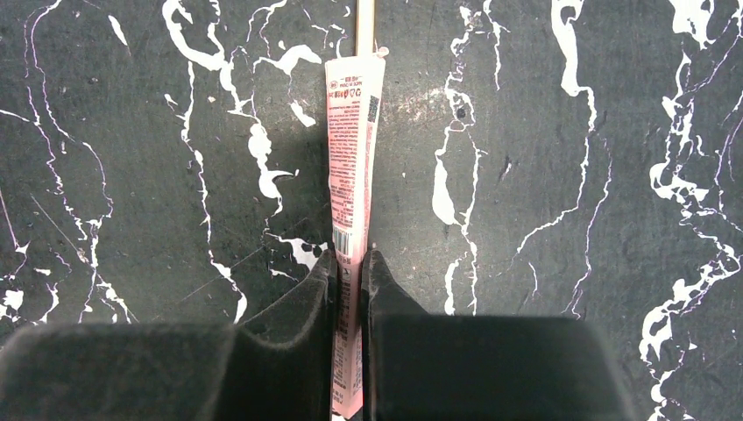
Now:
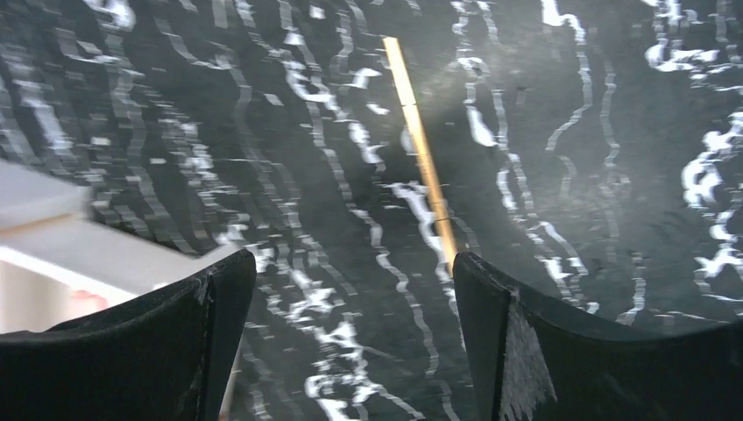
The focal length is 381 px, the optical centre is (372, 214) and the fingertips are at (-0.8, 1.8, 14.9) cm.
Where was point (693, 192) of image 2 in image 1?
[646, 343]
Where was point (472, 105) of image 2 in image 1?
[440, 159]
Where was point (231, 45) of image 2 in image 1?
out of view
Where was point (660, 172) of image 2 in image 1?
[623, 311]
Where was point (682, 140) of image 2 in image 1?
[653, 281]
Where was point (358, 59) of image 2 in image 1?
[300, 28]
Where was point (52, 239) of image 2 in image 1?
out of view
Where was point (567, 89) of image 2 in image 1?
[561, 182]
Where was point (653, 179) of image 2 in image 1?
[614, 317]
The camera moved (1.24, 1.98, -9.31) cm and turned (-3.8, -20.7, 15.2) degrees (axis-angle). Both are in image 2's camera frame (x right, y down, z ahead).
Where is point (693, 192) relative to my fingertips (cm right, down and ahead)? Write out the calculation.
Same point in image 1: (646, 343)
Lens distortion: small
With the camera's turn undone = (646, 343) rotated by (3.8, 20.7, -15.2) degrees = (975, 236)
Disparity in x = 975 - 693 = 282 px
Pixels from centre = 975 - 372 = 603 px
Depth = (focal length * move right - pixels from centre * move ahead) / disparity = (381 * 1.24 - 603 * (-9.31)) / 282 = (472.44 - (-5613.93)) / 282 = 6086.37 / 282 = 21.6 cm
Right of the camera: about 18.5 cm
Down from the camera: about -1.3 cm
Offset = (right, down, depth) - fingertips = (18.5, -1.3, 21.6) - (-0.8, 1.8, 14.9) = (19.3, -3.1, 6.7) cm
Would closing now pinch that exact spot? no
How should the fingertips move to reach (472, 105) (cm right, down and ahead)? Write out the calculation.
Same point in image 1: (440, 159)
Lens distortion: small
With the camera's turn undone = (440, 159) rotated by (3.8, 20.7, -15.2) degrees = (575, 85)
Disparity in x = 575 - 472 = 103 px
Pixels from centre = 575 - 372 = 203 px
Depth = (focal length * move right - pixels from centre * move ahead) / disparity = (381 * 1.24 - 203 * (-9.31)) / 103 = (472.44 - (-1889.93)) / 103 = 2362.37 / 103 = 22.9 cm
Right of the camera = (x - centre x) * depth / focal length = (472 - 372) * 22.9 / 381 = 6.0 cm
Down from the camera = (y - centre y) * depth / focal length = (105 - 214) * 22.9 / 381 = -6.6 cm
Offset = (right, down, depth) - fingertips = (6.0, -6.6, 22.9) - (-0.8, 1.8, 14.9) = (6.8, -8.4, 8.0) cm
Would closing now pinch that exact spot? no
